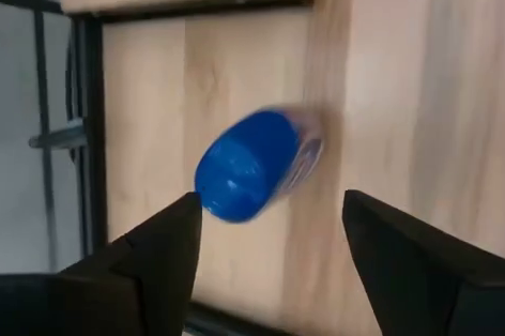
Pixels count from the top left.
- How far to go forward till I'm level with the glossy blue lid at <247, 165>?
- ~55 millimeters
